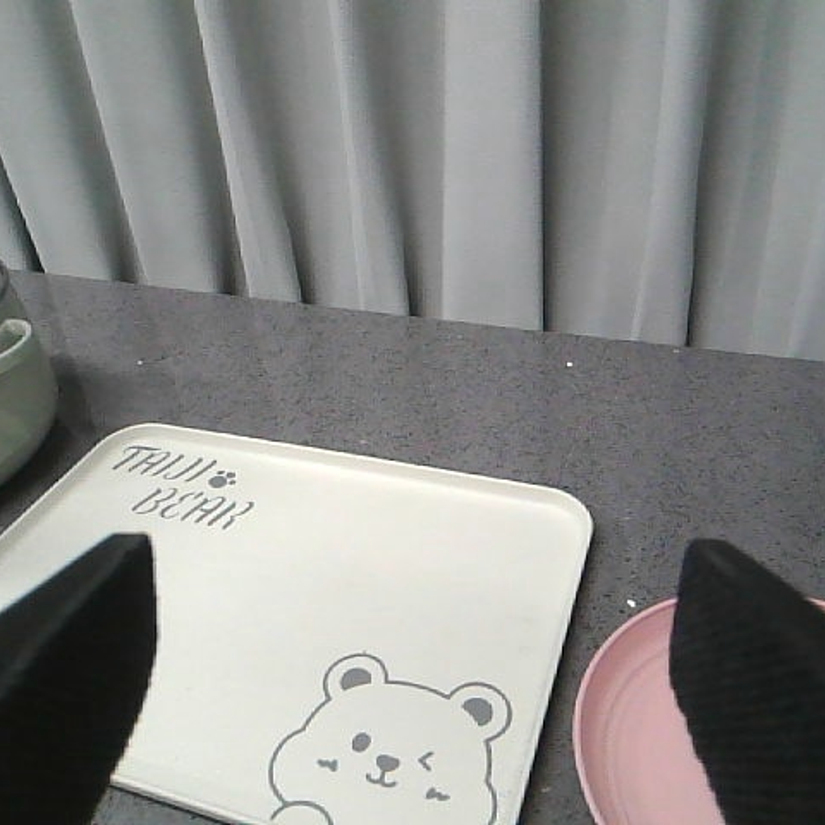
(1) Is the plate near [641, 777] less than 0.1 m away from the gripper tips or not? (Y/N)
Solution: N
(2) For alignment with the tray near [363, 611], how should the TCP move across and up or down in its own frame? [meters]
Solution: left by 0.032 m, down by 0.237 m
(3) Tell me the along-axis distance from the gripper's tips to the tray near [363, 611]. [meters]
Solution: 0.328 m
